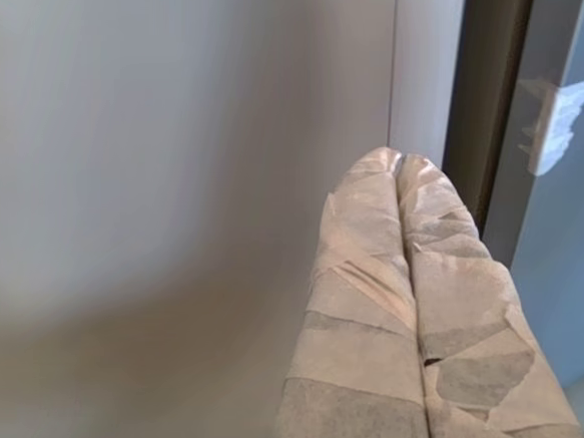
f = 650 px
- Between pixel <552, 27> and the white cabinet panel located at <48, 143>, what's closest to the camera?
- the white cabinet panel located at <48, 143>
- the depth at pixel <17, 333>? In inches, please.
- 20.2 inches
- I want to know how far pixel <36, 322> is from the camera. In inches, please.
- 20.2 inches
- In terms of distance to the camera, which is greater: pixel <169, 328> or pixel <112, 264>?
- pixel <169, 328>
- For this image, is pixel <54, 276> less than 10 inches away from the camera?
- no
